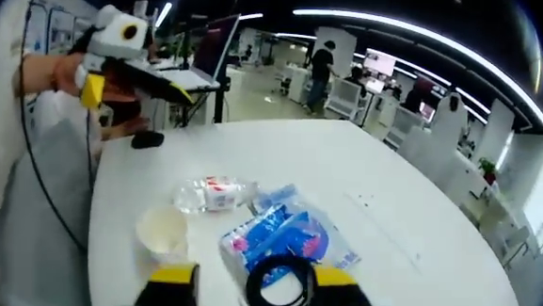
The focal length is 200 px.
### To grasp the bottle, what opening width is needed? Tell me briefly.
My estimate is 2.4 inches.

### The bottle or the cup: which one is nearer the camera? Tell me briefly.
The cup is the nearer one.

### Length of the bottle? Tell me briefly.
Looks like 6.4 inches.

